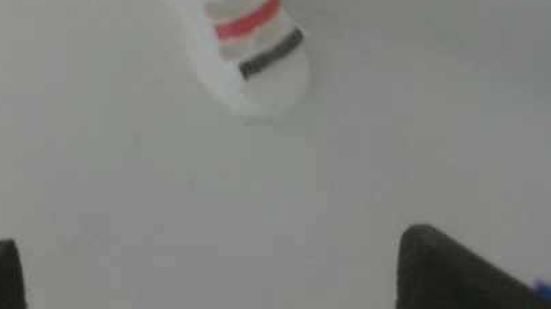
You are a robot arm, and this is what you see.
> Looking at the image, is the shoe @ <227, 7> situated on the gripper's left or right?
Right.
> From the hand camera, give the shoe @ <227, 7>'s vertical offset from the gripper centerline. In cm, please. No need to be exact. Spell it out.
One centimetre up.
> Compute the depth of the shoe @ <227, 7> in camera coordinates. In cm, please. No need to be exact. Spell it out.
Thirty-one centimetres.
